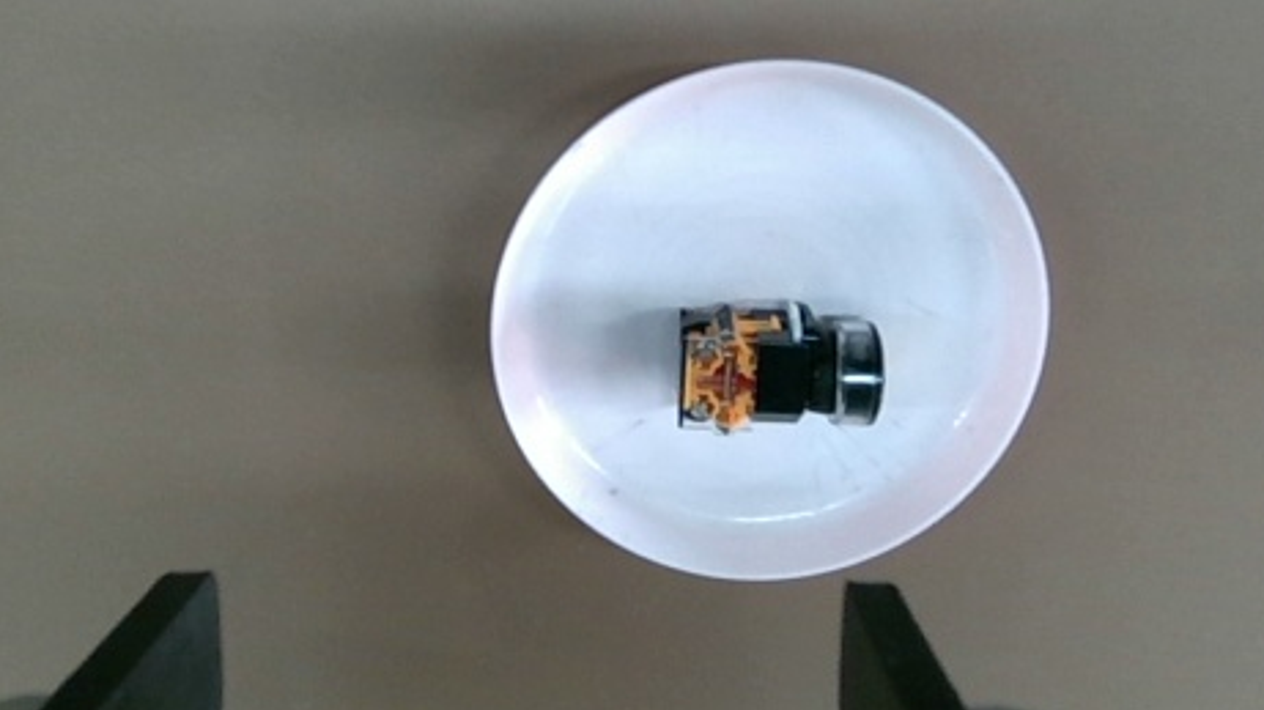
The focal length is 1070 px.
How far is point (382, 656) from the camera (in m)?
0.395
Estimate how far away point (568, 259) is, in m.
0.353
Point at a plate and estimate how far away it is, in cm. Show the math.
Position in the image: (812, 182)
Opposite edges: (492, 319), (1046, 319)
Size in pixels = 1046 - 492 = 554 px
Physical size ≈ 18.2 cm
Distance = focal length · physical size / size in pixels = 1070 · 18.2 / 554 = 35.2 cm
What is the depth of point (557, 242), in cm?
34.9
